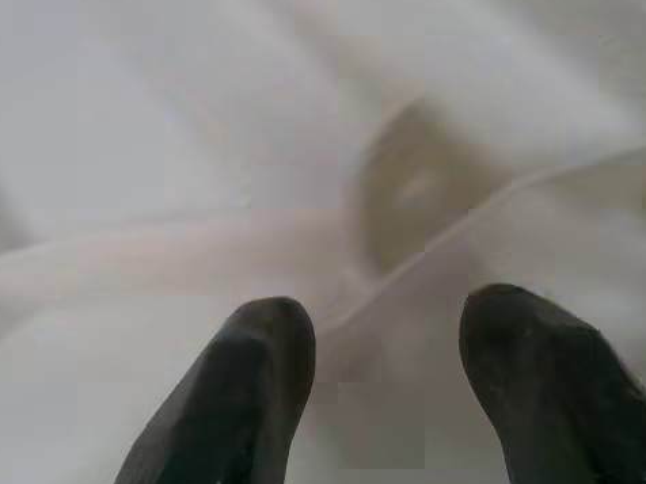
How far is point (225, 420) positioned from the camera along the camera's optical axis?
6.3 centimetres

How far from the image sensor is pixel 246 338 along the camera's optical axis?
77mm

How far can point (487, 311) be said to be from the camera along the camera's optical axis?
9.0cm

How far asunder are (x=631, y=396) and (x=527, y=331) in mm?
17

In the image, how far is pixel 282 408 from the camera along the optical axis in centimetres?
7.6

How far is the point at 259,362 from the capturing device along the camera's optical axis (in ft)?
0.236

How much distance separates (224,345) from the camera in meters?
0.075

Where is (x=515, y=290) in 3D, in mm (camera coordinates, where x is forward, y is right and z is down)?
(93, 33, 8)

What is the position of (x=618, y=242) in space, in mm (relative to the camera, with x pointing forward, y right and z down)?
(116, 64, 0)

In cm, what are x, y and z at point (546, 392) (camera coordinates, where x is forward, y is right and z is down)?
(6.8, 2.9, 1.9)

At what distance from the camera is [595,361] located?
66mm

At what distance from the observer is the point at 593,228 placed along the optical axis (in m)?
0.117

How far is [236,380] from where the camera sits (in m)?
0.068
